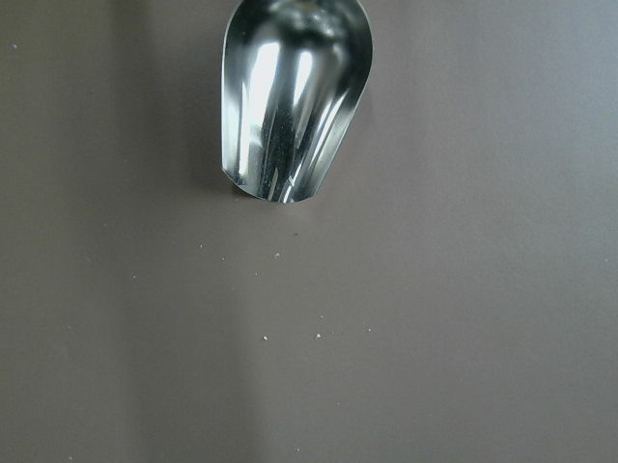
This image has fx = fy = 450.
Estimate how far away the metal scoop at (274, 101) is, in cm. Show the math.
Real span ≈ 9.0 cm
Opposite edges: (222, 101), (358, 101)
Span in pixels = 358 - 222 = 136 px
Distance from the camera = focal length × real span / span in pixels = 450 × 9.0 / 136 = 29.8 cm
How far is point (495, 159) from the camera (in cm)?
33.2
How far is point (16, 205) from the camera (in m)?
0.330
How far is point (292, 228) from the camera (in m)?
0.332
